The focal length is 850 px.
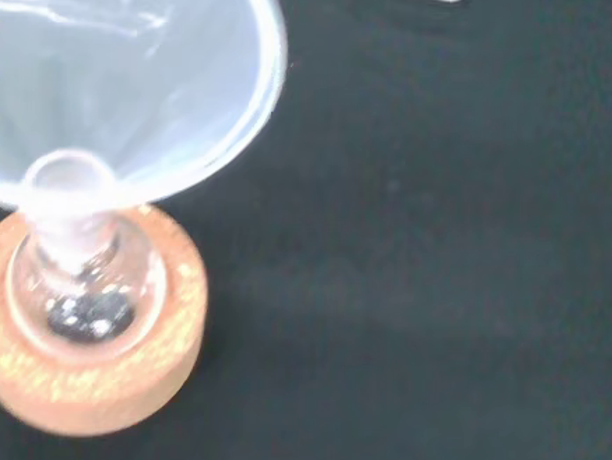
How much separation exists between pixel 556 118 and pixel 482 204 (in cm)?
6.4

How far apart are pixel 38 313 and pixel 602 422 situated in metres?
0.21

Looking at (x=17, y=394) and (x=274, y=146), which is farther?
(x=274, y=146)

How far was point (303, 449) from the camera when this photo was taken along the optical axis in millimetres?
296

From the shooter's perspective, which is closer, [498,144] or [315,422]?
[315,422]

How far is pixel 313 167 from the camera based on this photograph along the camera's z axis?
35.8 centimetres

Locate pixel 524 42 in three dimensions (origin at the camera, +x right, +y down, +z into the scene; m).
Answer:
(0.103, -0.088, 0.415)

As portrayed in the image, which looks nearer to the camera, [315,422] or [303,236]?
[315,422]

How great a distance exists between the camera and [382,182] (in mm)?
360

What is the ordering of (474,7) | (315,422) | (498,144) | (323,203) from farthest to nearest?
(474,7)
(498,144)
(323,203)
(315,422)

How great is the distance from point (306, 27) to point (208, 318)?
154 mm

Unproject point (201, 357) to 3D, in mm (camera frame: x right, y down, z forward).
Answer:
(-38, 46, 307)

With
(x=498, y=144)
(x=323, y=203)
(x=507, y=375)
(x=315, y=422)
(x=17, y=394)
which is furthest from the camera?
(x=498, y=144)

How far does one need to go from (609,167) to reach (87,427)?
0.25 m

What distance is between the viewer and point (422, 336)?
0.33 meters

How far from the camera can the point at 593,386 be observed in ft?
1.08

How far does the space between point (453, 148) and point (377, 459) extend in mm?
144

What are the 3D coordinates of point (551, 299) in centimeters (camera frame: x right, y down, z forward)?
(9.8, 2.8, 34.6)

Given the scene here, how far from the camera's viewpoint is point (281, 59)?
14.89 inches

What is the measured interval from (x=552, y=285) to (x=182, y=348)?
6.22 inches

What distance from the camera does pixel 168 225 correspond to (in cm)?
29.6

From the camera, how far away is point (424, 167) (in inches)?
14.48

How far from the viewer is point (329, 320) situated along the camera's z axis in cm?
32.3
